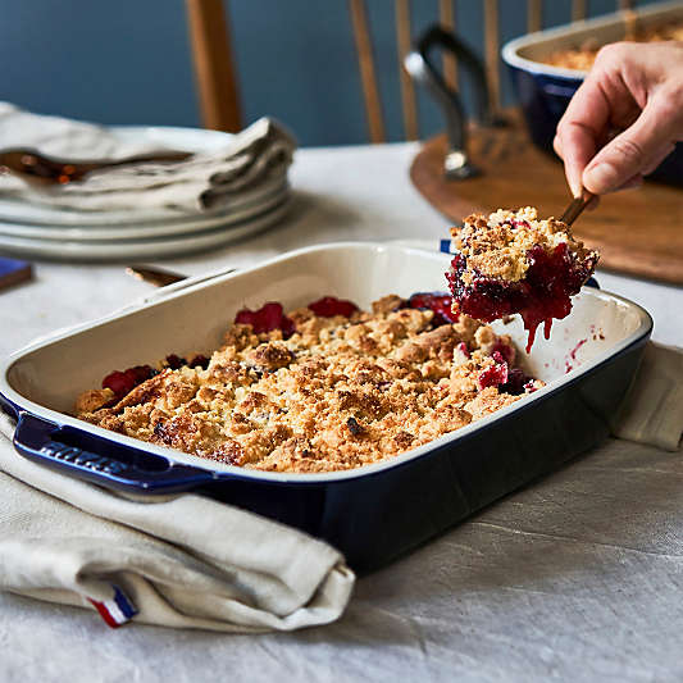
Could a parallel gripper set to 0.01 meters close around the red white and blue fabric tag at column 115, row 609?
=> No.
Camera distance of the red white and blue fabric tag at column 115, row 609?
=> ~0.637 meters.
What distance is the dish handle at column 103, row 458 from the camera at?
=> ~0.664 meters.
